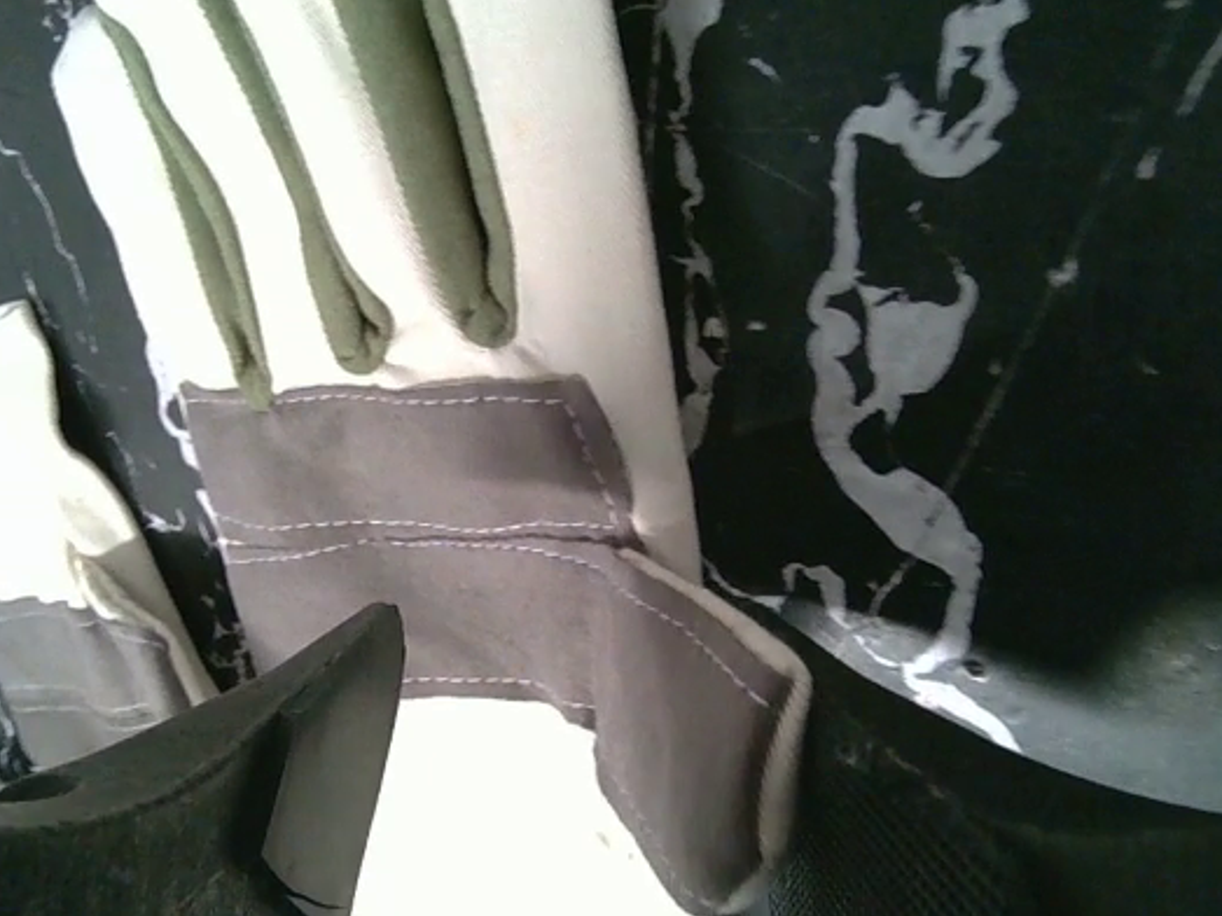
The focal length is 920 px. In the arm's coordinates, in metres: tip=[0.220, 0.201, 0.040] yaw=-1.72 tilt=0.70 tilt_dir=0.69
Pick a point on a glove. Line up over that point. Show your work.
Glove: at (356, 143)
Spot straight below the gripper: (597, 601)
Error right in the image ≈ -0.045 m
Error up in the image ≈ 0.072 m
Image right, in the arm's axes = (cos(yaw), sin(yaw)) = (cos(-1.72), sin(-1.72)) = (-0.149, -0.989)
Image up, in the arm's axes = (-sin(yaw), cos(yaw)) = (0.989, -0.149)
Move = error right · image right + error up · image up = -0.045 · (-0.149, -0.989) + 0.072 · (0.989, -0.149) = (0.078, 0.034) m
New position = tip + move = (0.220, 0.201) + (0.078, 0.034) = (0.298, 0.235) m
Distance to move = √(0.078² + 0.034²) = 0.085 m
Already lined up (within 0.02 m)? 0.085 ≥ 0.02, so no
